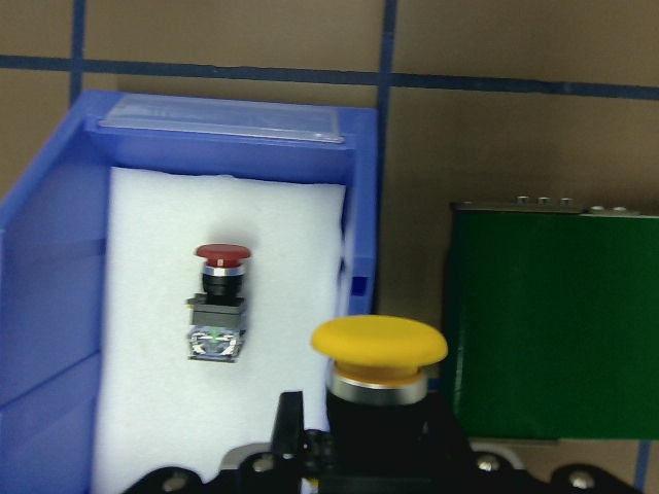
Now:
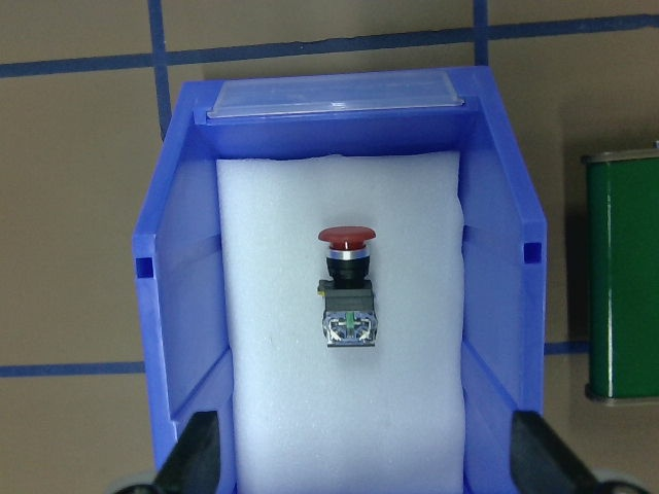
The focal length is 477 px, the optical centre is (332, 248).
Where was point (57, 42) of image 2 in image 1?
out of view
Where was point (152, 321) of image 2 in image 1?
out of view
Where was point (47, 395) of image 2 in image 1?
out of view
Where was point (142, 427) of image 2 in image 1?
out of view
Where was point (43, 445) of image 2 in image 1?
out of view
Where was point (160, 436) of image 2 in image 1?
out of view
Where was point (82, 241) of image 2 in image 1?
out of view
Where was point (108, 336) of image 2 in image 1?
out of view
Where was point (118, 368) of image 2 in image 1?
out of view
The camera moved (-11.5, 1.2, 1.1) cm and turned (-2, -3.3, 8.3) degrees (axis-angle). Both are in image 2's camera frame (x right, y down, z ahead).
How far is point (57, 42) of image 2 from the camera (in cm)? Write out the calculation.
Match in image 1: out of view, so can't triangulate
Depth by eye ≈ 35.5 cm
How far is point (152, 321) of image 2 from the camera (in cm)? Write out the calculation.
Match in image 1: out of view, so can't triangulate
Depth by eye ≈ 24.4 cm
